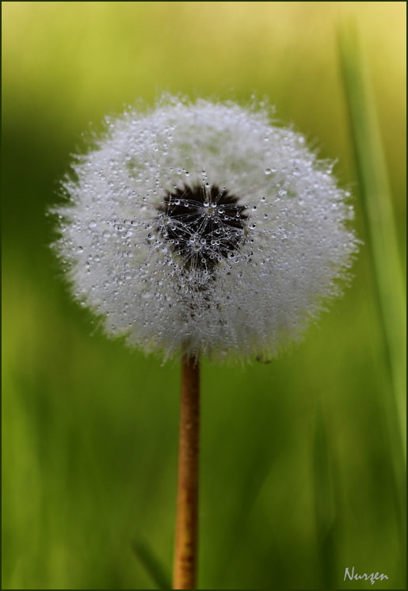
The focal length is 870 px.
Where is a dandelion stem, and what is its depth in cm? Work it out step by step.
Position in the image: (187, 478)
Opposite edges: (184, 587), (190, 357)
Size in the image = sqrt((190 - 184)**2 + (587 - 357)**2) = 230 px
Physical size ~ 3.5 cm
Distance from the camera = focal length * physical size / size in the image = 870 * 3.5 / 230 = 13.2 cm
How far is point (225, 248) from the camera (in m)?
0.131
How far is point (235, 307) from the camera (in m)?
0.131
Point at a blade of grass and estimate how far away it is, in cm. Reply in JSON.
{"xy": [151, 564], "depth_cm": 12.9}
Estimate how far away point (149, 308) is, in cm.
13.2
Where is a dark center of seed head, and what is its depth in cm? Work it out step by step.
Position in the image: (202, 225)
Opposite edges: (158, 207), (243, 242)
Size in the image = sqrt((243 - 158)**2 + (242 - 207)**2) = 92 px
Physical size ~ 1.4 cm
Distance from the camera = focal length * physical size / size in the image = 870 * 1.4 / 92 = 13.2 cm
